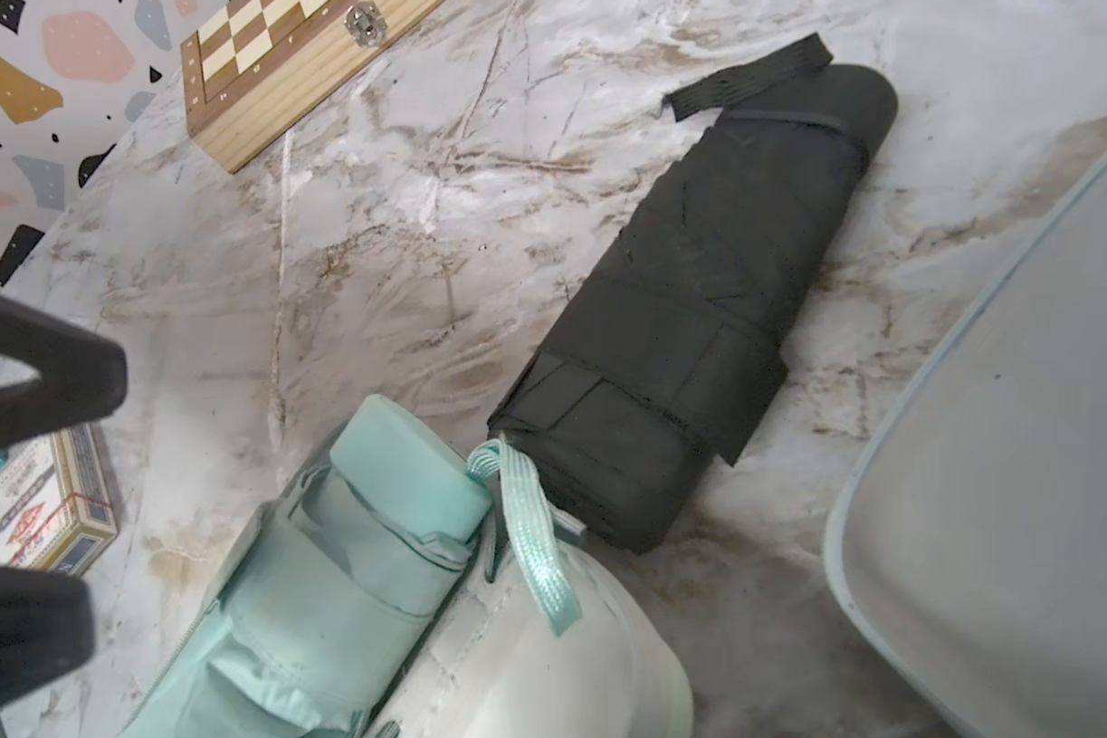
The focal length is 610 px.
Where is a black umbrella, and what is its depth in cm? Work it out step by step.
Location: (692, 308)
Endpoints: (570, 518), (828, 49)
Apparent size = sqrt((828 - 570)^2 + (518 - 49)^2) = 535 px
Physical size: about 15.8 cm
Distance = focal length * physical size / apparent size = 610 * 15.8 / 535 = 18.0 cm
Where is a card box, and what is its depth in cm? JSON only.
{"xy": [50, 514], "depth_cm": 28.7}
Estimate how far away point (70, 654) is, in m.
0.084
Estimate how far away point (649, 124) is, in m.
0.252
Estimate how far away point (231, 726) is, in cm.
15.9
